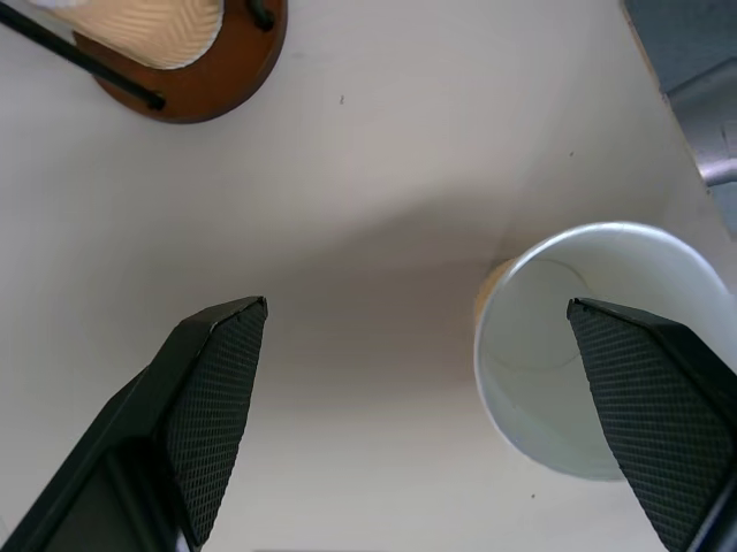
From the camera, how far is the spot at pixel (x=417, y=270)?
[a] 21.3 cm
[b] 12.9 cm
a
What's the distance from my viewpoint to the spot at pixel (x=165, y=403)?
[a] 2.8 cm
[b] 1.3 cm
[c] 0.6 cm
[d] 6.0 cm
d
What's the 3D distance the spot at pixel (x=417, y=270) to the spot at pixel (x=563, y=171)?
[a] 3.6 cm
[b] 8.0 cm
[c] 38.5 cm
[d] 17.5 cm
b
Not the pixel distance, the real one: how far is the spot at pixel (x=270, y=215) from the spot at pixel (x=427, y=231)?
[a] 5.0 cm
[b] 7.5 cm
b
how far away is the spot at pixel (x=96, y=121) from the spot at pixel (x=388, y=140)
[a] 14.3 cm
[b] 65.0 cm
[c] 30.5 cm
a
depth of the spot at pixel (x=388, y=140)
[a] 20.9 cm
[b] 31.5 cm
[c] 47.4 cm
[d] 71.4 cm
a
